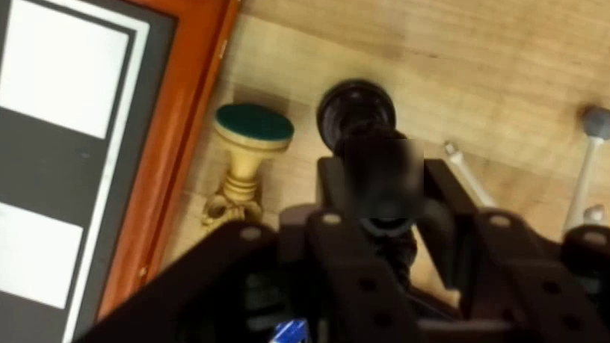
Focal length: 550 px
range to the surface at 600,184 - 9 inches
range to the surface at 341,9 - 8 inches
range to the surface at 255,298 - 5 inches
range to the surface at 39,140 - 8 inches
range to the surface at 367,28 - 8 inches
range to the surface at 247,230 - 5 inches
